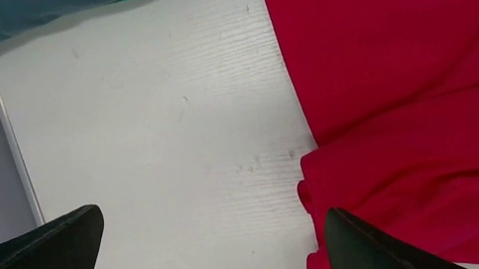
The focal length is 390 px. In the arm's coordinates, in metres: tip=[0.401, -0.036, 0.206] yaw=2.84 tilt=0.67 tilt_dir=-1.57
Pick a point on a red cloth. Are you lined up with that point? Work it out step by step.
Red cloth: pixel (411, 26)
Where the gripper would land if it went straight down: (273, 136)
Gap right in the image: about 0.097 m
Gap up in the image: about 0.086 m
Image right, in the arm's axes = (cos(yaw), sin(yaw)) = (cos(2.84), sin(2.84)) = (-0.955, 0.297)
Image up, in the arm's axes = (-sin(yaw), cos(yaw)) = (-0.297, -0.955)
Move = gap right * image right + gap up * image up = 0.097 * (-0.955, 0.297) + 0.086 * (-0.297, -0.955) = (-0.118, -0.053) m
Goal = tip + move = (0.401, -0.036) + (-0.118, -0.053) = (0.283, -0.089) m
Length of the move = sqrt((-0.118)^2 + (-0.053)^2) = 0.129 m
Lined up (within 0.02 m)? 0.129 >= 0.02, so no
